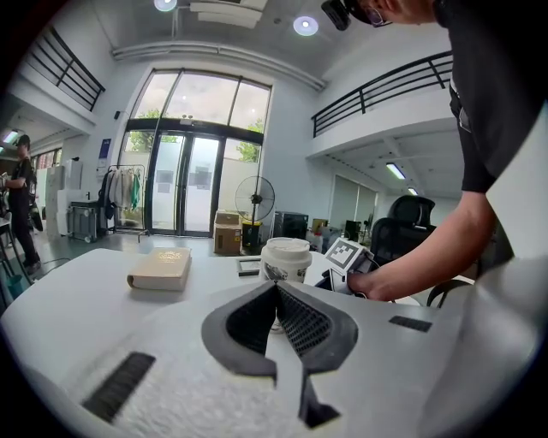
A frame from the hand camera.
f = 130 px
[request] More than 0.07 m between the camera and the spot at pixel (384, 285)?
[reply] yes
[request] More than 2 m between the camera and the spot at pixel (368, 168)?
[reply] yes
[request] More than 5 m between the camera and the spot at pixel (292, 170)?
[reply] no
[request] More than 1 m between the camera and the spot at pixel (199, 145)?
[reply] yes
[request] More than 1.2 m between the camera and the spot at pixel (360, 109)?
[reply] yes
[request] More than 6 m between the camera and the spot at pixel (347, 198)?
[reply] no
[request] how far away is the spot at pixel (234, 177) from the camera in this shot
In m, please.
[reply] about 3.00 m
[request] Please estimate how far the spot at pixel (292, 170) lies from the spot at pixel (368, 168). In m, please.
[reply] about 2.78 m
